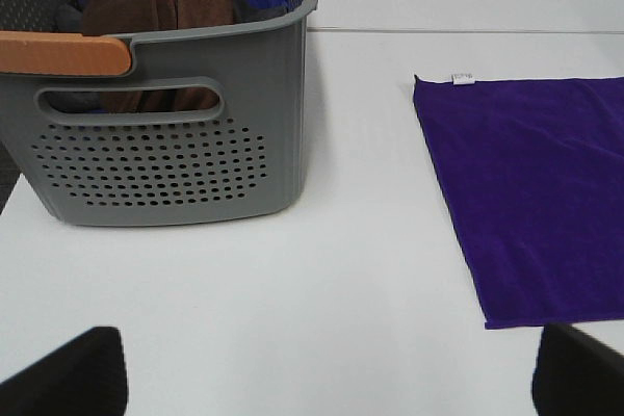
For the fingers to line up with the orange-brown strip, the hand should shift 15 cm left.
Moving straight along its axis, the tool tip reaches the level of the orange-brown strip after 22 cm.
